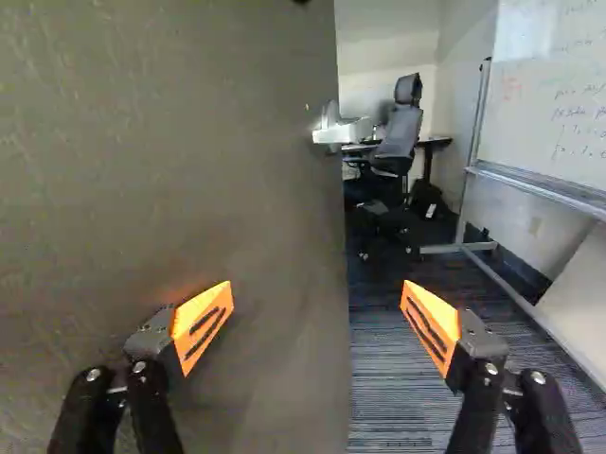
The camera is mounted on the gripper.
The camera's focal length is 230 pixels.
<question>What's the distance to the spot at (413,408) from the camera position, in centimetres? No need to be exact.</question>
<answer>86 centimetres</answer>
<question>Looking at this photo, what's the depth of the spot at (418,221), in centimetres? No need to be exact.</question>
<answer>234 centimetres</answer>
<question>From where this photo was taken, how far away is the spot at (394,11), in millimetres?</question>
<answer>2184 millimetres</answer>
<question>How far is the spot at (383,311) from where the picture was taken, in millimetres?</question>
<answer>1301 millimetres</answer>
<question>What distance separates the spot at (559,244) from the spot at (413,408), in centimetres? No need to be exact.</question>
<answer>115 centimetres</answer>
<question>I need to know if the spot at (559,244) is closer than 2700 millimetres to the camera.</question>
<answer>yes</answer>
